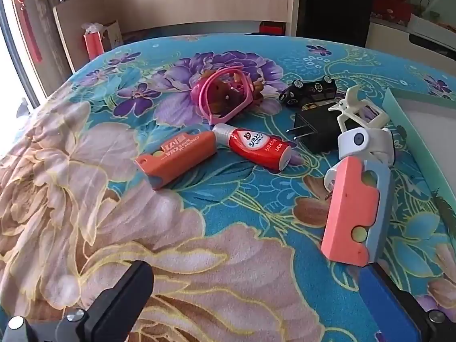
> To grasp the red tube, what opening width is needed?
Close to 25 mm.
> Please give distance of the flowered cloth located at (257,332) from the red tube located at (266,151).
I'd say 136 mm.
> Say the depth of the flowered cloth.
Depth: 130 mm.
